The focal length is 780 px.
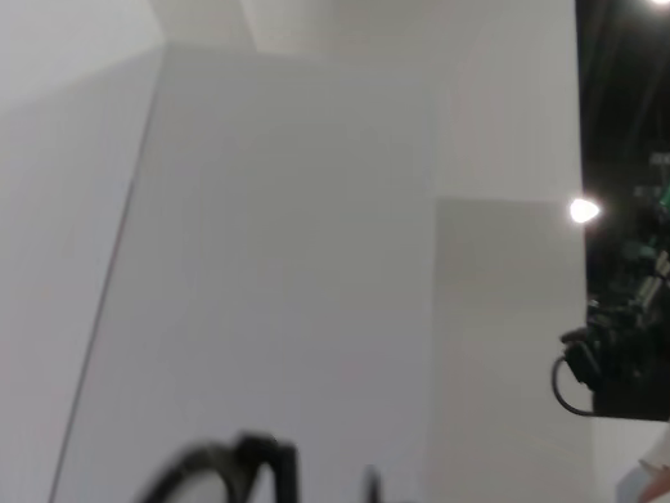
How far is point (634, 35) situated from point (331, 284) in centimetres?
344.4

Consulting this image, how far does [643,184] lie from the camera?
4883 millimetres

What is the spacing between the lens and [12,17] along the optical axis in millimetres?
728

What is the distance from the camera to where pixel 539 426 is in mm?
1913

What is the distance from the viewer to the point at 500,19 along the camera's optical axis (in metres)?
2.518

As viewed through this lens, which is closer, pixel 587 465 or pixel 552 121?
pixel 587 465

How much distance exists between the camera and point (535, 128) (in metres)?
2.323

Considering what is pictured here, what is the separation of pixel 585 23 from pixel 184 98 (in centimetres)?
334.0

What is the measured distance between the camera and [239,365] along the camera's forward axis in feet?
2.979

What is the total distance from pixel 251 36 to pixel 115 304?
2.690 ft

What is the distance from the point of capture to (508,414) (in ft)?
6.321

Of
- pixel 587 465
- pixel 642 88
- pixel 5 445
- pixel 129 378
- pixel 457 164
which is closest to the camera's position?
pixel 5 445

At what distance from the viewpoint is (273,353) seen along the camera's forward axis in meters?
0.915

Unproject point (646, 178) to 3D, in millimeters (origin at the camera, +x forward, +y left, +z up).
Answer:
(4851, -1909, 452)

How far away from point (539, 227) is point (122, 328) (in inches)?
58.72

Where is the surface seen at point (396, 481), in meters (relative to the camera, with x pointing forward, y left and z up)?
(0.854, -0.067, -0.249)

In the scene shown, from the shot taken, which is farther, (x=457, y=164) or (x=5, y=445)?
(x=457, y=164)
